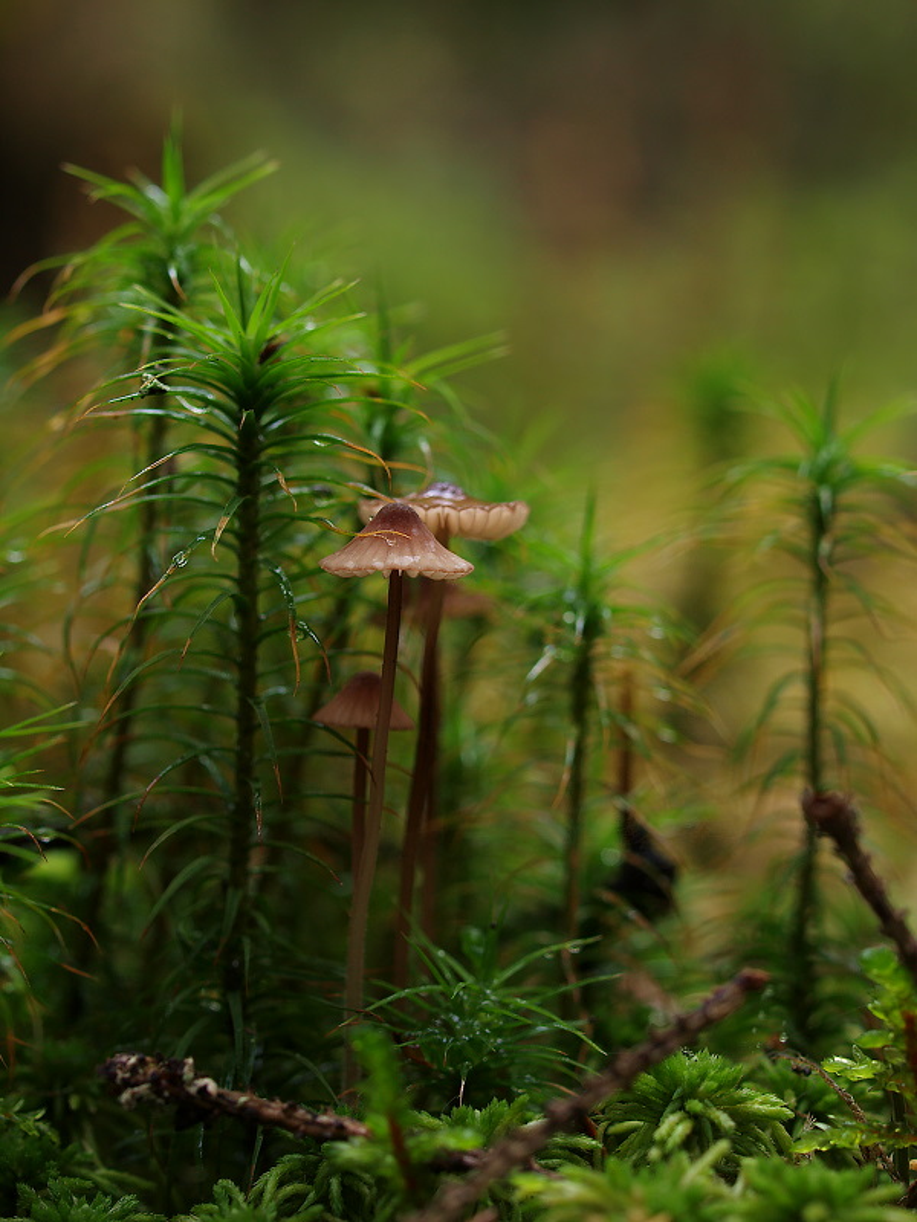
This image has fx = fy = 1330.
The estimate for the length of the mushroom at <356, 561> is 1.9 inches.
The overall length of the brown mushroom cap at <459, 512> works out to 0.6 inches.
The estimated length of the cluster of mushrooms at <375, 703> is 2.1 inches.
